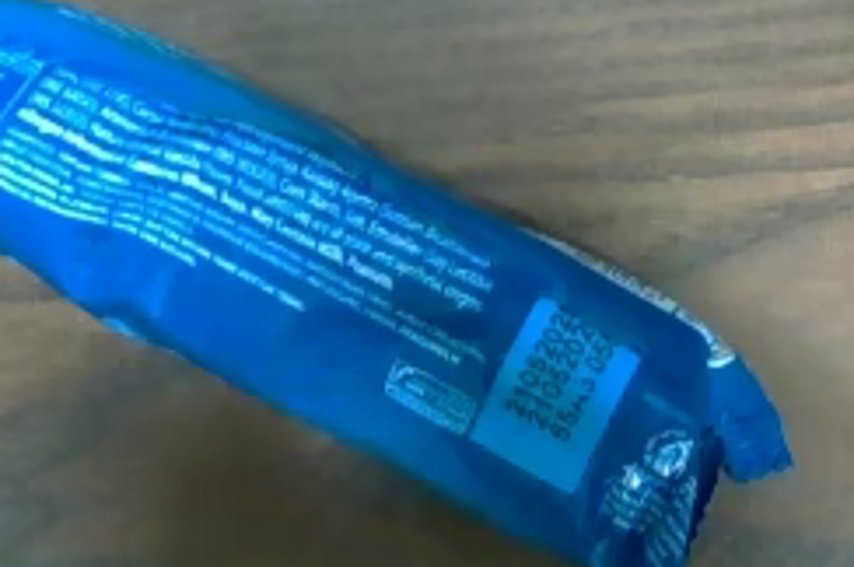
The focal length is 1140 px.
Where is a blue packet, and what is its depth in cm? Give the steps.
Location: (197, 211)
Edges: (194, 361), (317, 121)
Size in the image = sqrt((317 - 194)**2 + (361 - 121)**2) = 270 px
Real size ~ 4.3 cm
Depth = focal length * real size / size in the image = 1140 * 4.3 / 270 = 18.2 cm
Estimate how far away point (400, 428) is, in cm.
16.9
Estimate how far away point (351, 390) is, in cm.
17.2
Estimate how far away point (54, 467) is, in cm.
19.7
